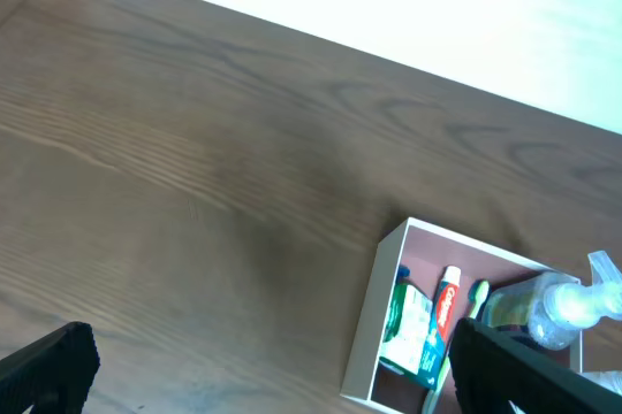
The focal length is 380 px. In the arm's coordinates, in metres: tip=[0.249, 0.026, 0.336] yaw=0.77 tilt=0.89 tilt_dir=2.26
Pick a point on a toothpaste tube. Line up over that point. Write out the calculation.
Toothpaste tube: pixel (437, 340)
Going straight down, the gripper lands at: (228, 370)
Gap right in the image ≈ 0.233 m
Gap up in the image ≈ 0.032 m
Image right, in the arm's axes = (cos(yaw), sin(yaw)) = (cos(0.77), sin(0.77)) = (0.718, 0.696)
Image up, in the arm's axes = (-sin(yaw), cos(yaw)) = (-0.696, 0.718)
Move = gap right × image right + gap up × image up = 0.233 × (0.718, 0.696) + 0.032 × (-0.696, 0.718) = (0.145, 0.185) m
Goal = tip + move = (0.249, 0.026) + (0.145, 0.185) = (0.394, 0.211) m
Distance to move = √(0.145² + 0.185²) = 0.235 m
Already lined up (within 0.02 m)? 0.235 ≥ 0.02, so no
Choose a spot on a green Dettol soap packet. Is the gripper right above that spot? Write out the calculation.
Green Dettol soap packet: pixel (411, 305)
Going straight down, the gripper lands at: (228, 370)
Gap right in the image ≈ 0.196 m
Gap up in the image ≈ 0.066 m
Image right, in the arm's axes = (cos(yaw), sin(yaw)) = (cos(0.77), sin(0.77)) = (0.718, 0.696)
Image up, in the arm's axes = (-sin(yaw), cos(yaw)) = (-0.696, 0.718)
Move = gap right × image right + gap up × image up = 0.196 × (0.718, 0.696) + 0.066 × (-0.696, 0.718) = (0.095, 0.184) m
Goal = tip + move = (0.249, 0.026) + (0.095, 0.184) = (0.344, 0.210) m
Distance to move = √(0.095² + 0.184²) = 0.207 m
Lined up (within 0.02 m)? 0.207 ≥ 0.02, so no
